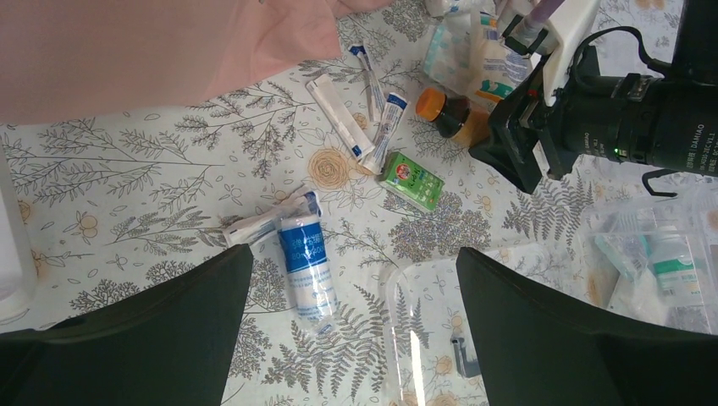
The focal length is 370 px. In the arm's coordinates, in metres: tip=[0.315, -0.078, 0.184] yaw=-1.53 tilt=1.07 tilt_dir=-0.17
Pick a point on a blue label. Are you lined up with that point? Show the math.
Blue label: at (302, 238)
Where the gripper would land if it went straight down: (289, 258)
Gap right in the image: about 0.009 m
Gap up in the image: about 0.015 m
Image right, in the arm's axes = (cos(yaw), sin(yaw)) = (cos(-1.53), sin(-1.53)) = (0.041, -0.999)
Image up, in the arm's axes = (-sin(yaw), cos(yaw)) = (0.999, 0.041)
Move = gap right * image right + gap up * image up = 0.009 * (0.041, -0.999) + 0.015 * (0.999, 0.041) = (0.015, -0.008) m
New position = tip + move = (0.315, -0.078) + (0.015, -0.008) = (0.330, -0.086) m
Length of the move = sqrt(0.015^2 + (-0.008)^2) = 0.017 m
Lined up (within 0.02 m)? 0.017 < 0.02, so yes
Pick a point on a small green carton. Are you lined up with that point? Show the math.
Small green carton: at (405, 179)
Where the gripper would land if it went straight down: (289, 258)
Gap right in the image: about 0.107 m
Gap up in the image: about 0.074 m
Image right, in the arm's axes = (cos(yaw), sin(yaw)) = (cos(-1.53), sin(-1.53)) = (0.041, -0.999)
Image up, in the arm's axes = (-sin(yaw), cos(yaw)) = (0.999, 0.041)
Move = gap right * image right + gap up * image up = 0.107 * (0.041, -0.999) + 0.074 * (0.999, 0.041) = (0.078, -0.104) m
New position = tip + move = (0.315, -0.078) + (0.078, -0.104) = (0.393, -0.182) m
Length of the move = sqrt(0.078^2 + (-0.104)^2) = 0.130 m
Lined up (within 0.02 m)? 0.130 >= 0.02, so no
